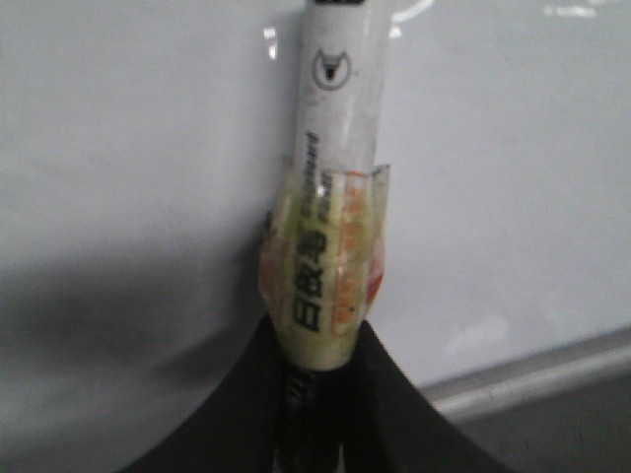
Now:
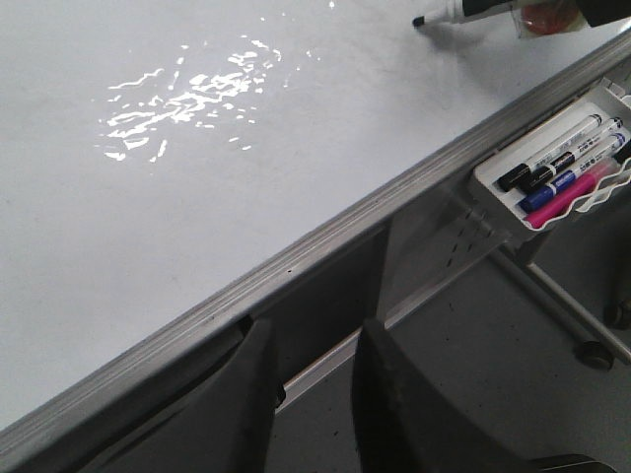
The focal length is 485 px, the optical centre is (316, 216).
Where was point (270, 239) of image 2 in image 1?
[614, 301]
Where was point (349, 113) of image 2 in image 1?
out of view
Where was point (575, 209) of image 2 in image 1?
out of view
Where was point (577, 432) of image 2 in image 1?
out of view
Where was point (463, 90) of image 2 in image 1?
out of view
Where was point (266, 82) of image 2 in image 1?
out of view
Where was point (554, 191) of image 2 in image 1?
out of view
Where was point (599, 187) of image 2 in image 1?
out of view
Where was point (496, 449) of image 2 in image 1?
on the gripper
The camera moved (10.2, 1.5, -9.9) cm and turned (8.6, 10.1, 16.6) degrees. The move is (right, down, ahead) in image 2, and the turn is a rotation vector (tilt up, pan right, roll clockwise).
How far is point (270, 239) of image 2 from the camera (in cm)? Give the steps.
Match in image 1: (614, 301)
Lens distortion: small
Corrected for the turn = (614, 301) rotated by (-8.6, -10.1, -16.6) degrees = (534, 294)
Shift in x = 534 - 270 = 264 px
Pixels from centre = 534 - 316 = 218 px
Depth = (focal length · move right - pixels from centre · move ahead) / shift = (485 · 10.2 - 218 · (-9.9)) / 264 = (4947 - (-2158.2)) / 264 = 7105.2 / 264 = 26.9 cm
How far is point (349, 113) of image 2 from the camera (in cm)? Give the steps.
Match in image 1: out of view, so can't triangulate
Estimated depth ≈ 27.9 cm
